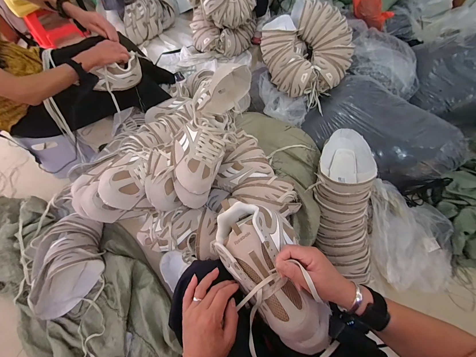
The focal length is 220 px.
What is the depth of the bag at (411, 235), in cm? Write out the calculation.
Opposite edges: (396, 188), (396, 290)
Actual size ≈ 37.7 cm
Size in pixels = 290 − 188 = 102 px
Distance = focal length × actual size ÷ size in pixels = 220 × 37.7 ÷ 102 = 81.3 cm
